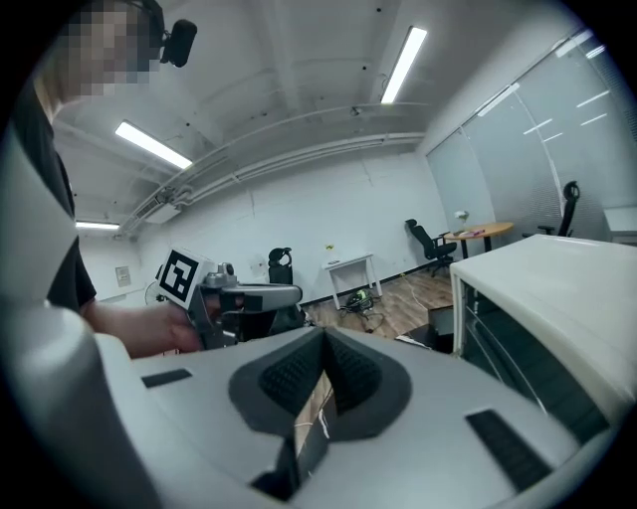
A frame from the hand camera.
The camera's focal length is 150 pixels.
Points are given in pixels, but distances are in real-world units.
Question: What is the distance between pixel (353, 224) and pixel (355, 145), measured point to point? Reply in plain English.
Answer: Straight line: 1.49 meters.

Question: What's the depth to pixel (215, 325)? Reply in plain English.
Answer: Roughly 0.15 meters.

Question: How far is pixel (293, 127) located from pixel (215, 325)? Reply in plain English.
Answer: My estimate is 3.49 meters.

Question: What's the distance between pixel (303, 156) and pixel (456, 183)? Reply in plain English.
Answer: Around 2.83 meters.

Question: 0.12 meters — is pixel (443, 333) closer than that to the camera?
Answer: No.

